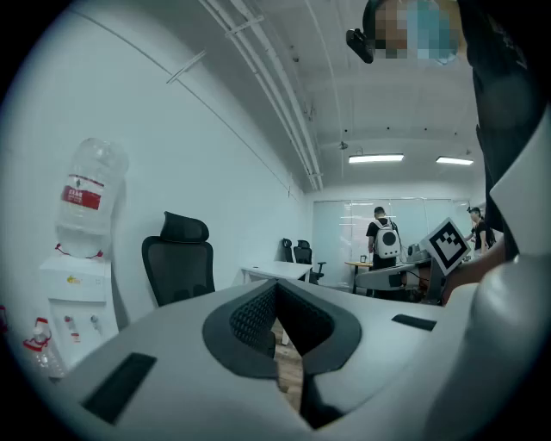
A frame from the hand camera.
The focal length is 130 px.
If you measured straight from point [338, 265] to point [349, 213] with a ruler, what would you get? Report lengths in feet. approximately 5.1 feet
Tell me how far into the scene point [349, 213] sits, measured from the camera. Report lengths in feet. approximately 11.5 feet
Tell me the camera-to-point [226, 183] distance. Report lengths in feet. approximately 4.0 feet
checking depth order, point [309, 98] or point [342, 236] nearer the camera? point [309, 98]
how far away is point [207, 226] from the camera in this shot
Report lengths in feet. approximately 3.3 feet
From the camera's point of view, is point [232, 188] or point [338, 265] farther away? point [338, 265]
